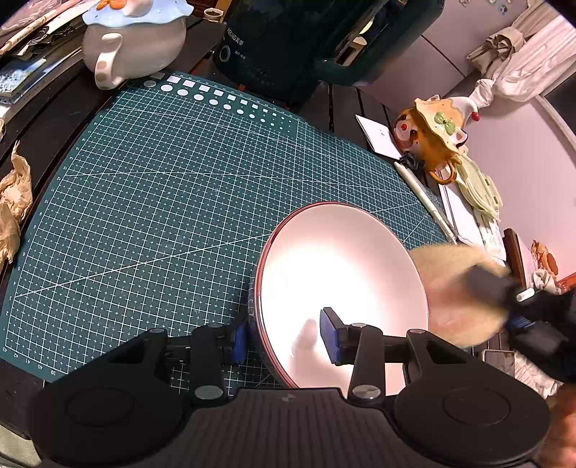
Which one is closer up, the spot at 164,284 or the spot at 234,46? The spot at 164,284.
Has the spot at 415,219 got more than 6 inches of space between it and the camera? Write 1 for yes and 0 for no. 1
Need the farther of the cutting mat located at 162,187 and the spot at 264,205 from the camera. The spot at 264,205.
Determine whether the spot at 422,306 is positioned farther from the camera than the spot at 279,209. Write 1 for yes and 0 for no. 0
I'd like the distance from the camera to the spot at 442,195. 15.0 inches.
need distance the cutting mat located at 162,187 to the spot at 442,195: 15.9 inches.
